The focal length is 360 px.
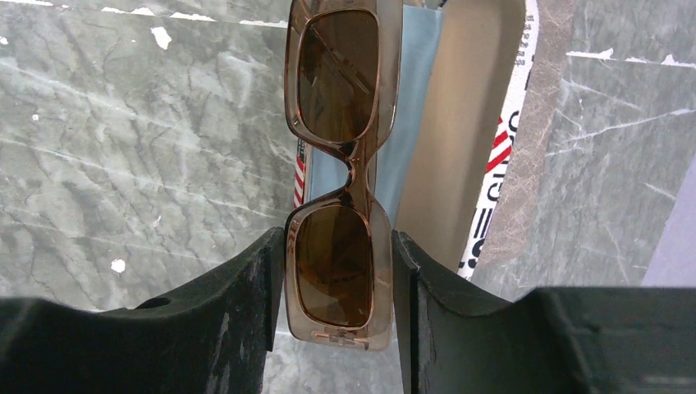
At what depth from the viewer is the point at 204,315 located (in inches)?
2.58

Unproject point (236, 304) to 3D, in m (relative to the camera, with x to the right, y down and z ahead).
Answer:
(-0.027, 0.025, 0.081)

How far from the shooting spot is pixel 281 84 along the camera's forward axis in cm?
17.7

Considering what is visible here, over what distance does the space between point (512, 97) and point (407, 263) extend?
8.6cm

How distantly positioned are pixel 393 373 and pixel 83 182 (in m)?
0.25

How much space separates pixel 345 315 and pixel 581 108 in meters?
0.24

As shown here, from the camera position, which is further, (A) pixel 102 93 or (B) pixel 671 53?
(B) pixel 671 53

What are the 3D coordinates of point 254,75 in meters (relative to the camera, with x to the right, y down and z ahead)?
(-0.048, -0.058, 0.171)

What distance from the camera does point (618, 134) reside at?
0.946 feet

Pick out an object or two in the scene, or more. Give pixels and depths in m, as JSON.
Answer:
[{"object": "brown sunglasses", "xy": [336, 217], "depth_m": 0.141}, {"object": "open case", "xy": [460, 123], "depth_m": 0.164}]

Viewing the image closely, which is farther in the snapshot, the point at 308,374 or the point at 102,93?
the point at 308,374

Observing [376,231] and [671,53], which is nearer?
[376,231]

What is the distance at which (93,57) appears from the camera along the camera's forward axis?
14.6cm

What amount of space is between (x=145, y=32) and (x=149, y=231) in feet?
0.30

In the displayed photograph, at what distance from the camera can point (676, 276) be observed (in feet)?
1.21

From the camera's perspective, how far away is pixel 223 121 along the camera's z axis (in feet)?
0.57

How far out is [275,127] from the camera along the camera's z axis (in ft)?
0.60

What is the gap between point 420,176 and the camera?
0.19 m
